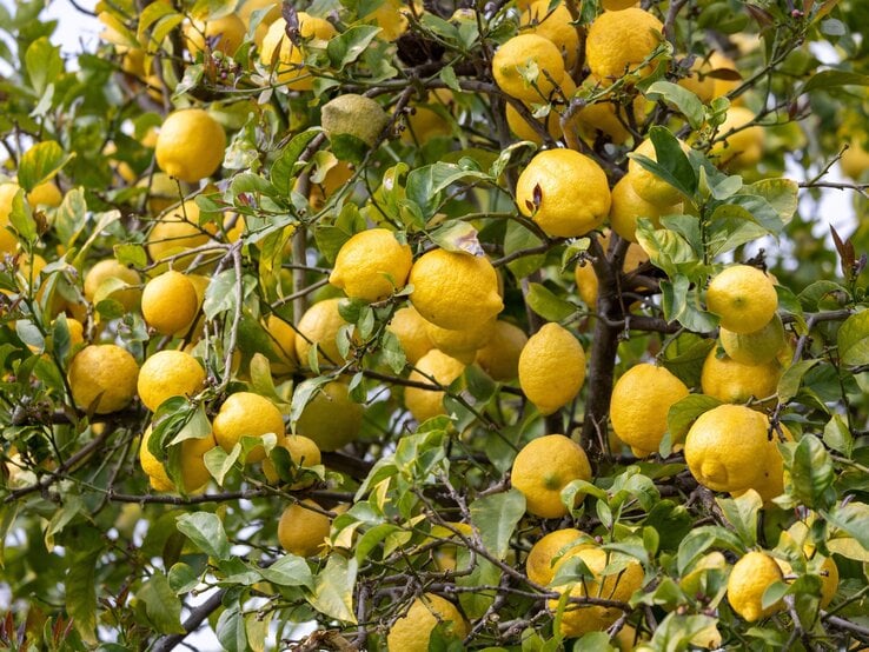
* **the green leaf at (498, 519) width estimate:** 0.04 metres
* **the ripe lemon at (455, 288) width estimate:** 0.06 metres
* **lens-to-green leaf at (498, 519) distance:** 1.47 metres
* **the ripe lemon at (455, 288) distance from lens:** 1.44 metres
